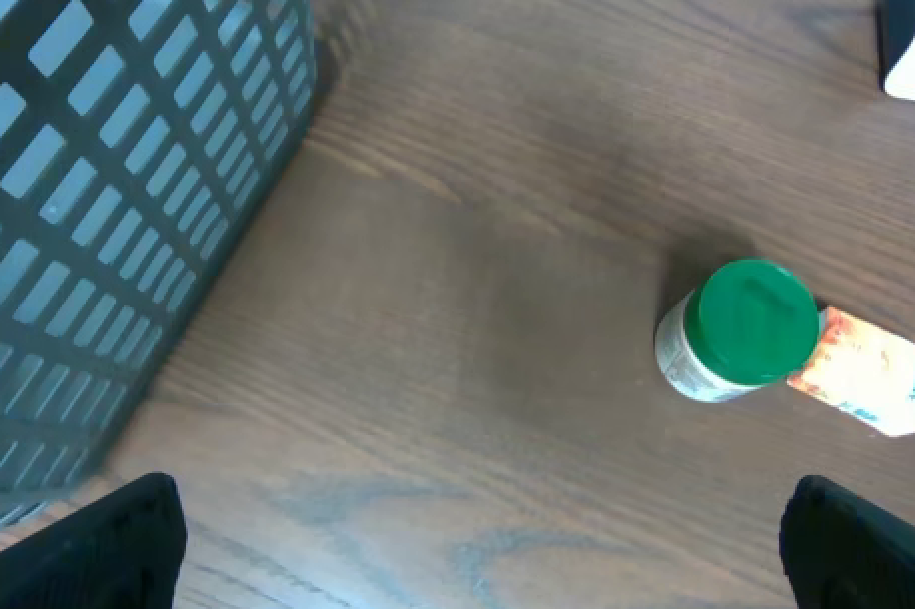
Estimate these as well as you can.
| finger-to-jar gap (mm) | 280 |
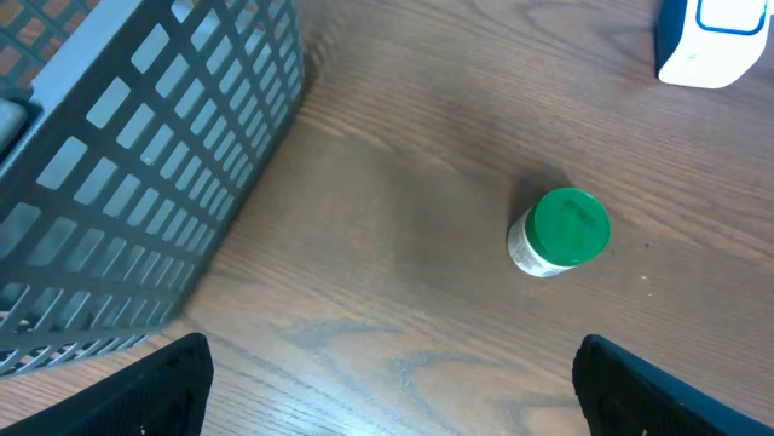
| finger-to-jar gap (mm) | 278 |
